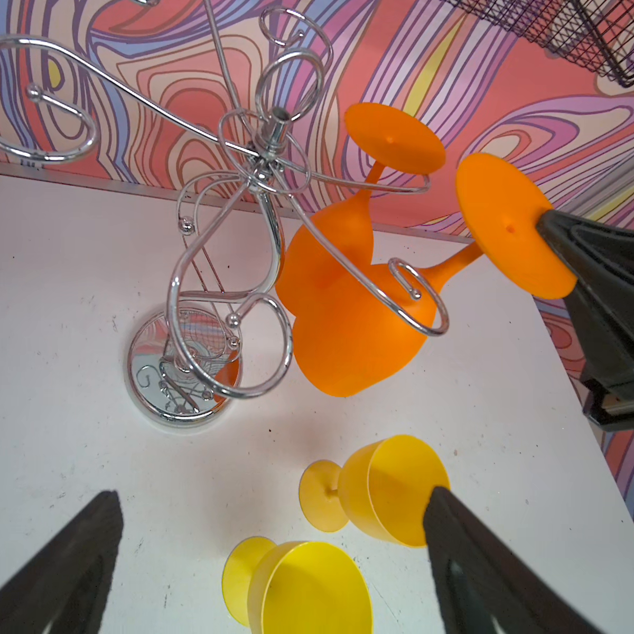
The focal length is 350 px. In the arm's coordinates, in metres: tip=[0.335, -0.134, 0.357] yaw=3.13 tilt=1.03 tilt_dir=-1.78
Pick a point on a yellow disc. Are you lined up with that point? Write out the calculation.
Yellow disc: at (318, 483)
Where the gripper would land if lowered straight down: (162, 530)
Offset right in the image ≈ 0.183 m
Offset up in the image ≈ 0.047 m
Image right, in the arm's axes = (cos(yaw), sin(yaw)) = (cos(3.13), sin(3.13)) = (-1.000, 0.012)
Image up, in the arm's axes = (-sin(yaw), cos(yaw)) = (-0.012, -1.000)
Move = offset right × image right + offset up × image up = 0.183 × (-1.000, 0.012) + 0.047 × (-0.012, -1.000) = (-0.184, -0.045) m
New position = tip + move = (0.335, -0.134) + (-0.184, -0.045) = (0.151, -0.179) m
Distance to move = √((-0.184)² + (-0.045)²) = 0.189 m
Lined up (within 0.02 m)? 0.189 ≥ 0.02, so no
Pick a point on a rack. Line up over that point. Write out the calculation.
Rack: at (164, 360)
Where the gripper would land if lowered straight down: (162, 530)
Offset right in the image ≈ -0.023 m
Offset up in the image ≈ 0.173 m
Image right, in the arm's axes = (cos(yaw), sin(yaw)) = (cos(3.13), sin(3.13)) = (-1.000, 0.012)
Image up, in the arm's axes = (-sin(yaw), cos(yaw)) = (-0.012, -1.000)
Move = offset right × image right + offset up × image up = -0.023 × (-1.000, 0.012) + 0.173 × (-0.012, -1.000) = (0.021, -0.173) m
New position = tip + move = (0.335, -0.134) + (0.021, -0.173) = (0.356, -0.307) m
Distance to move = √(0.021² + (-0.173)²) = 0.174 m
Already lined up (within 0.02 m)? 0.174 ≥ 0.02, so no
